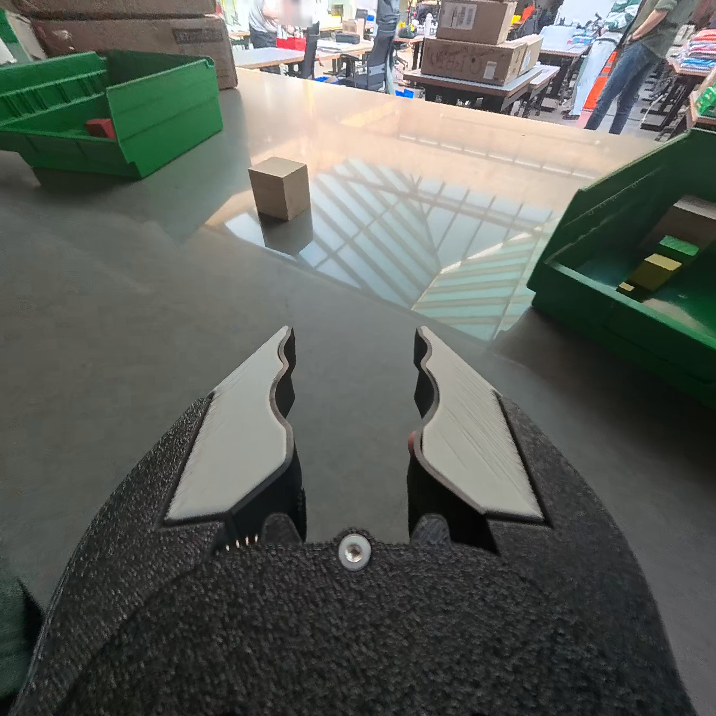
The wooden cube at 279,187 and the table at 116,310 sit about 0.216 m from each other.
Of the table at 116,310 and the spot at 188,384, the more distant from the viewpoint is the table at 116,310.
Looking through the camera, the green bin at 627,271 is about 0.324 m away.
